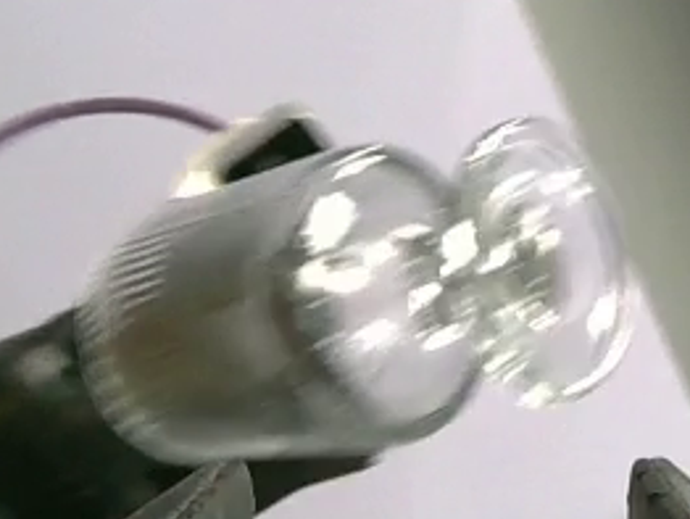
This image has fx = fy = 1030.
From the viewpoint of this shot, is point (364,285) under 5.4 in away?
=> No
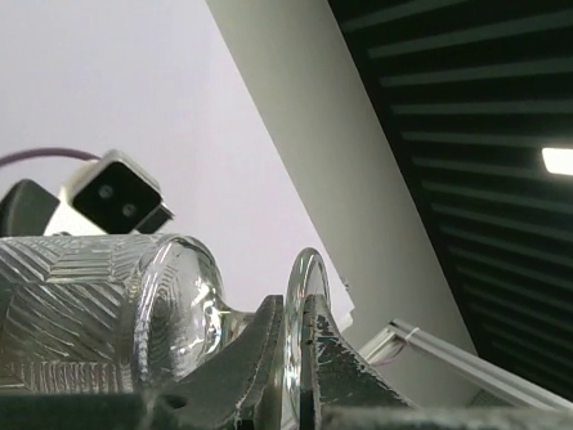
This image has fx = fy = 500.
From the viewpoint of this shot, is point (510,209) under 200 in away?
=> Yes
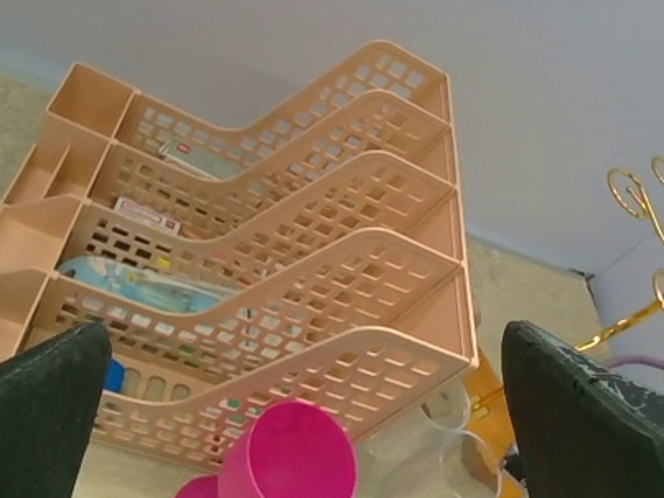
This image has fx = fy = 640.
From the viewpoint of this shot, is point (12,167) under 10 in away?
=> No
